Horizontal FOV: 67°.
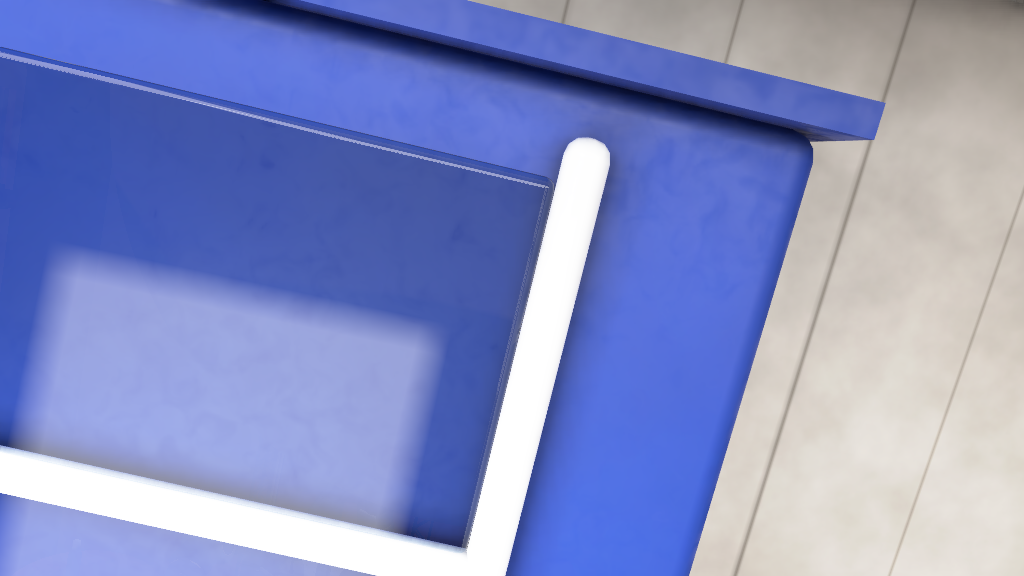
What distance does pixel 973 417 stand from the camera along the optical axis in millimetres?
1011

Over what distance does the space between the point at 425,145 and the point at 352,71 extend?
8.7 cm

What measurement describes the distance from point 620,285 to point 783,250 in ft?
0.488

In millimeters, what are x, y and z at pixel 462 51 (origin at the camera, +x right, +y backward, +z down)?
(-43, -669, -204)

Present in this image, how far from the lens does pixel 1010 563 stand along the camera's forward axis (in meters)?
1.046

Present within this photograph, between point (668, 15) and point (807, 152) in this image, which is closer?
point (807, 152)

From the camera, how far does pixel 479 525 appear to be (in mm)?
701

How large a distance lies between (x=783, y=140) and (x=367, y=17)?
36.4 cm

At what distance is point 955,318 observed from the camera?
3.243 ft

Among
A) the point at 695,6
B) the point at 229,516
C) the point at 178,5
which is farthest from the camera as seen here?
the point at 695,6

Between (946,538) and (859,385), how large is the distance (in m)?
0.251

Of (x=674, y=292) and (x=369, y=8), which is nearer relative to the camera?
(x=369, y=8)

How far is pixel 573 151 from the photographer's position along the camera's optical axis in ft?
2.104

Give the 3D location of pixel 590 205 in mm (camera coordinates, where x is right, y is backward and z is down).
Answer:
(65, -646, -69)

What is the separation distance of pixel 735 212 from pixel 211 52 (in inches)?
18.49

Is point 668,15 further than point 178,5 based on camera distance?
Yes

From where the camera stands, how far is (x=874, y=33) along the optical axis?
3.047 feet

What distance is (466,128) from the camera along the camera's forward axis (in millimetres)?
668

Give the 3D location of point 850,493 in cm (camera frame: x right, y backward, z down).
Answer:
(44.9, -103.1, 27.3)

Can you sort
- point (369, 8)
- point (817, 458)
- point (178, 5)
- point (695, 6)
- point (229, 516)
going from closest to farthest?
point (369, 8)
point (178, 5)
point (229, 516)
point (695, 6)
point (817, 458)

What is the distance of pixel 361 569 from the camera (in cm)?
70.5

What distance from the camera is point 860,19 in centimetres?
92.6

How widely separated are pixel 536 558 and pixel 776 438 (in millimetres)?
433
